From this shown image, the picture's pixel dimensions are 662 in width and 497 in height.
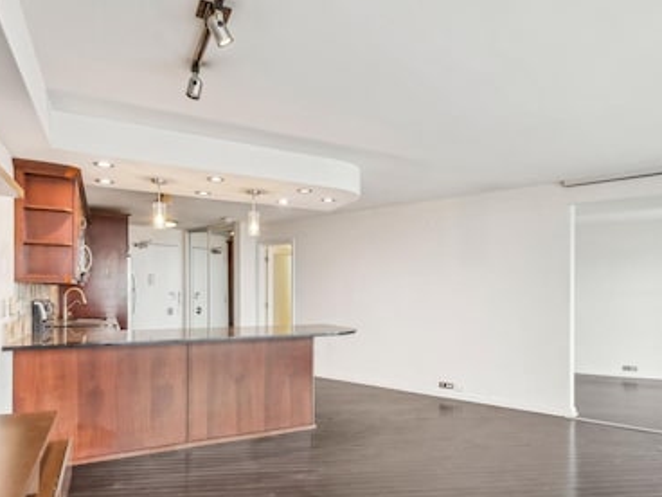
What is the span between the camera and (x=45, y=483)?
229 centimetres

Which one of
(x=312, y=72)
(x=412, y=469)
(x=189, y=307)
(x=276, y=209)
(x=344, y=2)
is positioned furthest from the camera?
(x=189, y=307)

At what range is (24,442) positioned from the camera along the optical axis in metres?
2.24

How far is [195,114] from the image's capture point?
3576 millimetres

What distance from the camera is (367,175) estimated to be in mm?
5171

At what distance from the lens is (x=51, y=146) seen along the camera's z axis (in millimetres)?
3607

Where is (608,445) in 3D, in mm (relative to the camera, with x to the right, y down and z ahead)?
(2387, 1688, 4053)

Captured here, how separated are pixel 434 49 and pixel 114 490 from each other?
321cm

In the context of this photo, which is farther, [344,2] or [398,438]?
[398,438]

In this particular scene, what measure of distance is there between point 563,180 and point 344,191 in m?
2.34

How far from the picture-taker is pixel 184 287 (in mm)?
9113

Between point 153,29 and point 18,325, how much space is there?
2.86m

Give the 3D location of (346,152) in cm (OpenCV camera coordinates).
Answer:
(15, -78, 436)

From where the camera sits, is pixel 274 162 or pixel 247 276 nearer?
pixel 274 162

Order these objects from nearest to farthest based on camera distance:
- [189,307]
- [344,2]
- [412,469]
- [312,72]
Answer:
[344,2], [312,72], [412,469], [189,307]

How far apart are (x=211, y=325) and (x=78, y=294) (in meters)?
2.38

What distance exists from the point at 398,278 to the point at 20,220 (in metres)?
4.26

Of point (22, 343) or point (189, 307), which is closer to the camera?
point (22, 343)

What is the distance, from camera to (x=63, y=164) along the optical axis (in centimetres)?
409

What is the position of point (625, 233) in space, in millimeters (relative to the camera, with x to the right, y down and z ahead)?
(4638, -234, 7722)

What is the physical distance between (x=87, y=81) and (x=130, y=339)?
6.10 ft

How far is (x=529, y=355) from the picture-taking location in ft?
17.7

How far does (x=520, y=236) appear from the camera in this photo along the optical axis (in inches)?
222
